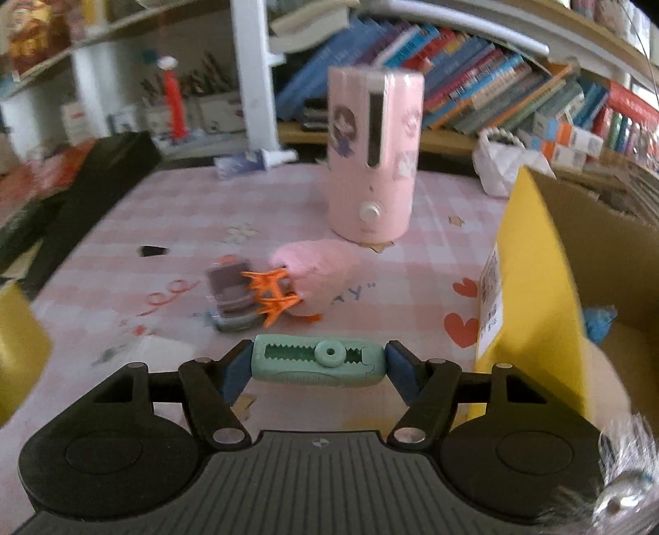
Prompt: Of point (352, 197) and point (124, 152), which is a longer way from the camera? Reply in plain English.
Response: Probably point (124, 152).

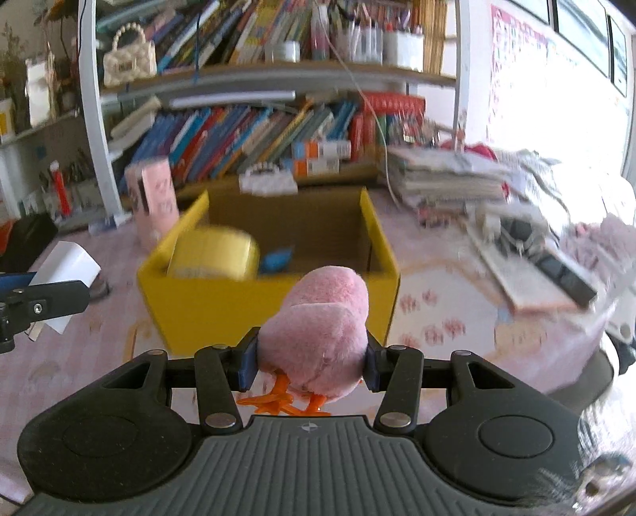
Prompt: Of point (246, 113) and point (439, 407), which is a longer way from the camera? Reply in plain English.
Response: Probably point (246, 113).

